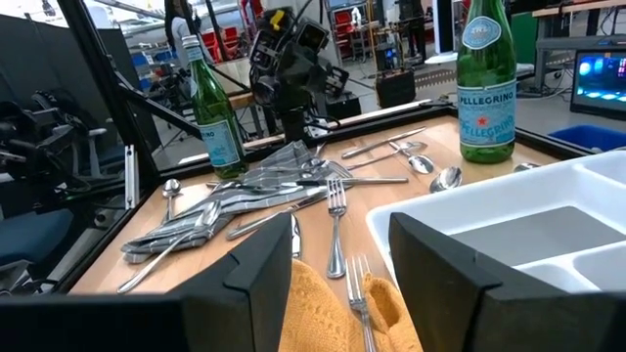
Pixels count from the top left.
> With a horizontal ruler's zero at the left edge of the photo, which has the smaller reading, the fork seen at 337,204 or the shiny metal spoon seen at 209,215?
the shiny metal spoon
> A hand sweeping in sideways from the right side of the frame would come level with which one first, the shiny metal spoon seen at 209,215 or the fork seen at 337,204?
the fork
